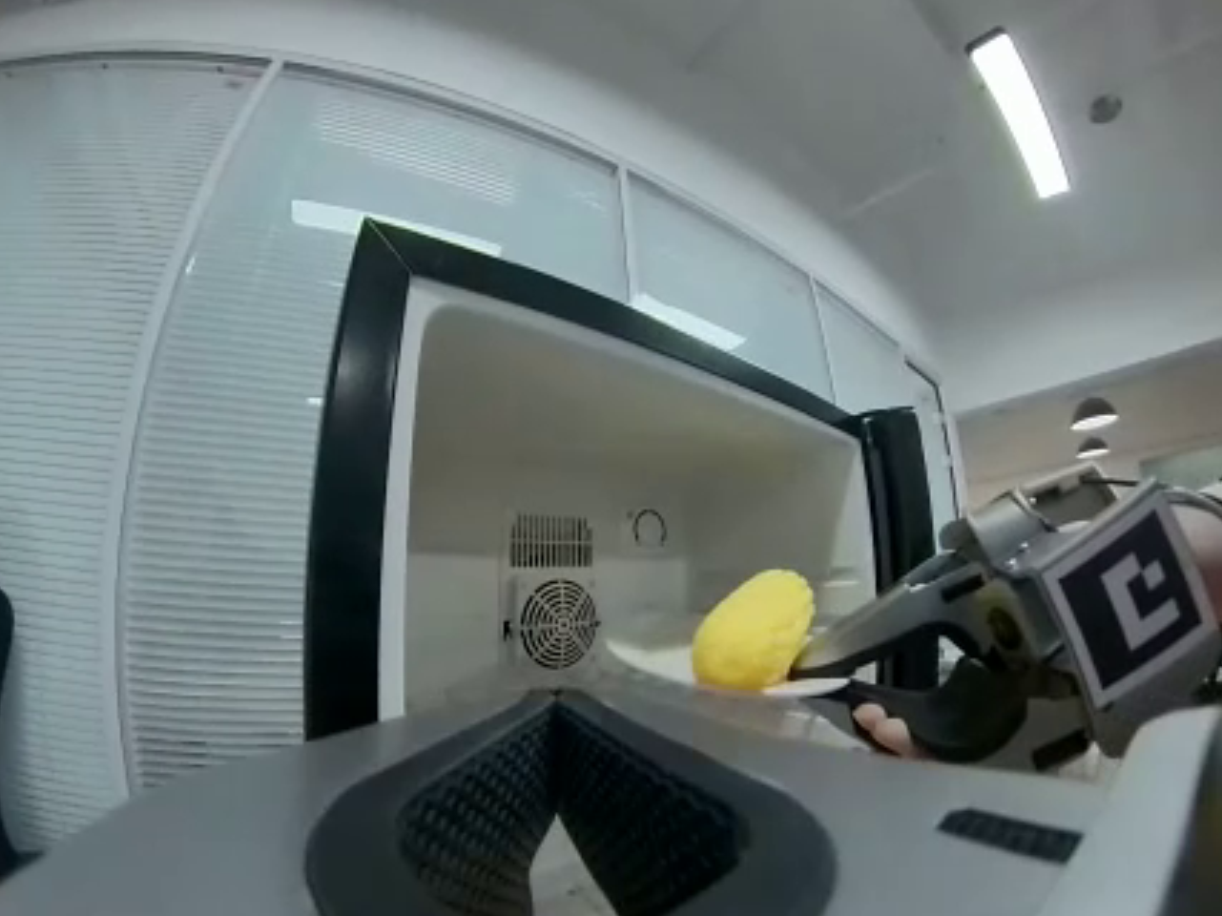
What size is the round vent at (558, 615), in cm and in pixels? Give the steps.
Physical span ≈ 7.8 cm
Edge pixels: (558, 579), (558, 668)
Span in the image = 668 - 579 = 89 px
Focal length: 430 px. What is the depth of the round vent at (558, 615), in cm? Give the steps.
Depth = focal length * physical span / span in the image = 430 * 7.8 / 89 = 37.7 cm
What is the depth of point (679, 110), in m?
1.50
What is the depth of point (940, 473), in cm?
234.8
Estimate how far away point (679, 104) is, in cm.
151.4
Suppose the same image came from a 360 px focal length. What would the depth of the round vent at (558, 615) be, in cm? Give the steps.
Depth = focal length * physical span / span in the image = 360 * 7.8 / 89 = 31.6 cm
